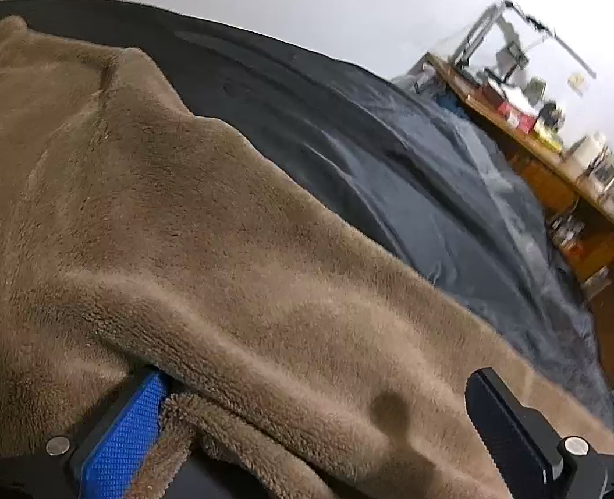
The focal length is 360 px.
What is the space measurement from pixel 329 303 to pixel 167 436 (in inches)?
3.26

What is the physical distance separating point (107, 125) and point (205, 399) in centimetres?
15.7

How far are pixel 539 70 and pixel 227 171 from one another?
6.153 ft

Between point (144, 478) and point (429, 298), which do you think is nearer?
point (144, 478)

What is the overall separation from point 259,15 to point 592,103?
1.807 m

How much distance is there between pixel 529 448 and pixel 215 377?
0.093 m

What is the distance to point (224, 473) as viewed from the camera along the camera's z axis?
10.5 centimetres

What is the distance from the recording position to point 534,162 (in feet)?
3.931

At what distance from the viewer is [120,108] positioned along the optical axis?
175 millimetres

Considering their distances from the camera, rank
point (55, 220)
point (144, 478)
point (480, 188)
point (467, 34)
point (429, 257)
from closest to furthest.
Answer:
point (144, 478)
point (55, 220)
point (429, 257)
point (480, 188)
point (467, 34)

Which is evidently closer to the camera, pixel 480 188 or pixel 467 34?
pixel 480 188

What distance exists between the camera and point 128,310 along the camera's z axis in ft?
0.356

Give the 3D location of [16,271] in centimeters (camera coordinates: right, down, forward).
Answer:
(-11.8, 0.7, 10.9)

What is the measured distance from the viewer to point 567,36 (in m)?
1.167

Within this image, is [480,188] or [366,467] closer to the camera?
[366,467]

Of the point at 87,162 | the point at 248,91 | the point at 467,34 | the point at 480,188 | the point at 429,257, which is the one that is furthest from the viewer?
the point at 467,34

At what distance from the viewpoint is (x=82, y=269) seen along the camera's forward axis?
0.393ft

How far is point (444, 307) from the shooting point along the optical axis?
17.2cm

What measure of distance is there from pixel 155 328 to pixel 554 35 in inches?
73.25

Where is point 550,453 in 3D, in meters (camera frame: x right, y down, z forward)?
(0.058, 0.048, 0.060)

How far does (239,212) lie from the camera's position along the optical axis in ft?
0.528

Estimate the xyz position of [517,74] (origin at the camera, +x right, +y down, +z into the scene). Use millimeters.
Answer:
(1006, -866, 1365)

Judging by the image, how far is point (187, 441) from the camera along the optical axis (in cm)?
10.2
